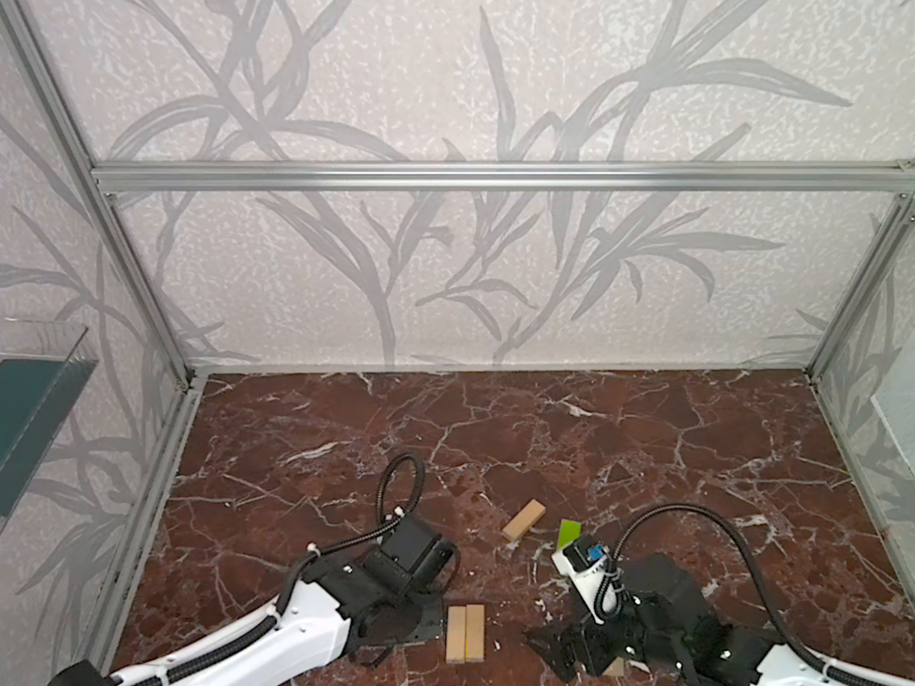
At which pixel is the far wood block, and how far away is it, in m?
(526, 515), 1.033 m
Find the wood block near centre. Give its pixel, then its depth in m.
(474, 618), 0.923 m
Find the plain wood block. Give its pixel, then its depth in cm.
(455, 620), 91.7 cm
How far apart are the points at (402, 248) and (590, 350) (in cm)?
40.6
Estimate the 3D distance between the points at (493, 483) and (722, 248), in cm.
53.9
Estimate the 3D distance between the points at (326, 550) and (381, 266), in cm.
61.4
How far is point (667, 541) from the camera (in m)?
1.01
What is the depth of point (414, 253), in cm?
109.9
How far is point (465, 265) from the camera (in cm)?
111.8
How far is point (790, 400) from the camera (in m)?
1.21
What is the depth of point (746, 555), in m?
0.68
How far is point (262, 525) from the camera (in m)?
1.03
